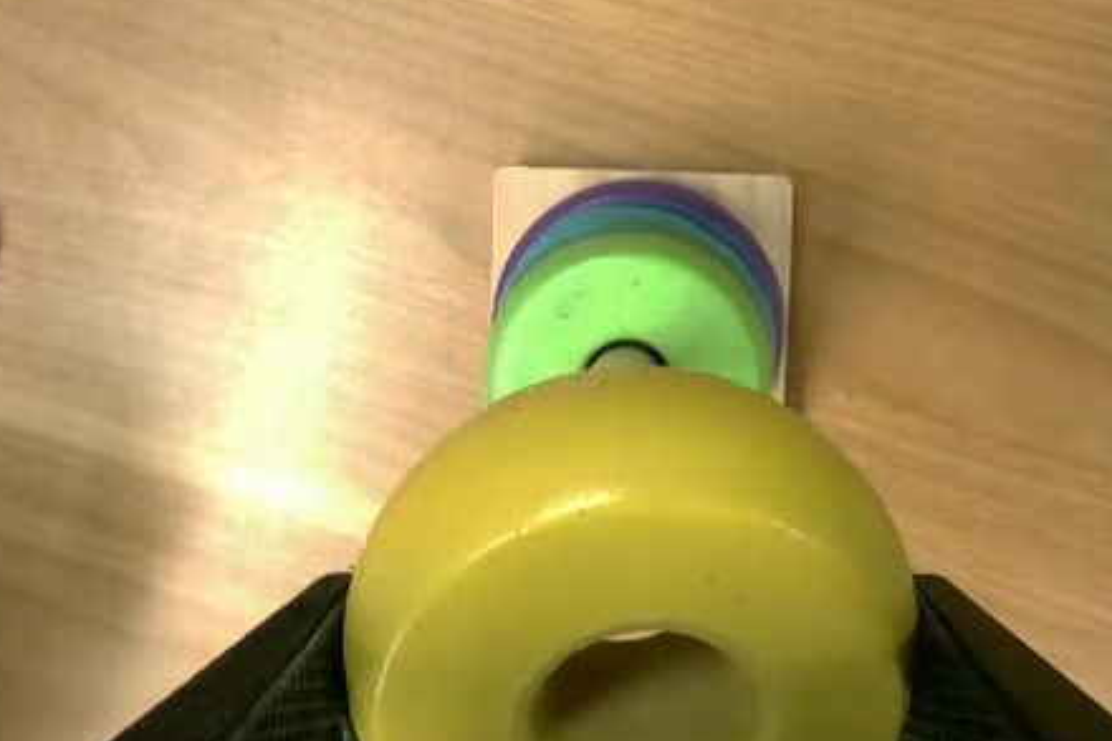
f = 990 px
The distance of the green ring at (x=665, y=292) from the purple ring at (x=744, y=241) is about 5 centimetres.
